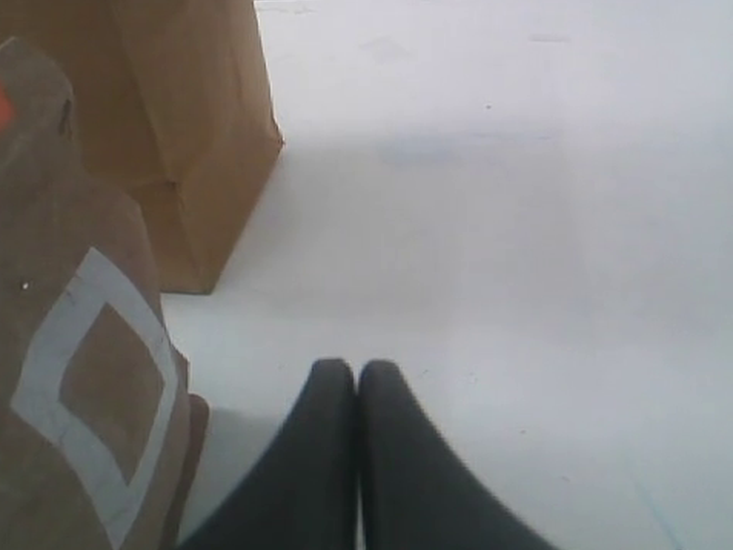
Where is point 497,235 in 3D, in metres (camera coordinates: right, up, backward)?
(0.069, 0.021, -0.404)

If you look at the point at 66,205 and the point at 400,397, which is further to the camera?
the point at 66,205

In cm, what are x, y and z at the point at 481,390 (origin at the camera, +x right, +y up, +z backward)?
(4.9, -4.9, -32.7)

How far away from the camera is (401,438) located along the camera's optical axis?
3.65 inches

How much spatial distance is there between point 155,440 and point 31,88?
0.394 ft

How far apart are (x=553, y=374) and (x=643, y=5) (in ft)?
1.339

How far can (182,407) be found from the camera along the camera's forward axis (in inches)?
11.40

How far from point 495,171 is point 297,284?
0.144 m

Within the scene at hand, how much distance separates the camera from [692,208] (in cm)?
40.8

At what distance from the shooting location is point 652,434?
1.003ft

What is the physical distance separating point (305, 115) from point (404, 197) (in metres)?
0.124

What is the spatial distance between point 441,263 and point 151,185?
14.9cm

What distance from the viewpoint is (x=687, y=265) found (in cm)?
37.6

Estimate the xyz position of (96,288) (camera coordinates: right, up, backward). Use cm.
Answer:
(-8.4, -0.4, -23.6)

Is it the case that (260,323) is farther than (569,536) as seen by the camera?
Yes

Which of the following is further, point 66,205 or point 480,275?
point 480,275

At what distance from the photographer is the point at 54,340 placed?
21.3cm

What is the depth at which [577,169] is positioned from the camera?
1.454ft

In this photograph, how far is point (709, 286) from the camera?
0.363 meters

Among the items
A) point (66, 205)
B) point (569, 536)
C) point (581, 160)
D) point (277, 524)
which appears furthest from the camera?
point (581, 160)

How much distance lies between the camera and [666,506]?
11.12 inches

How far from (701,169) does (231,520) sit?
1.370 feet

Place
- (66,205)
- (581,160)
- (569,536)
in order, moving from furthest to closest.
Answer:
(581,160), (569,536), (66,205)
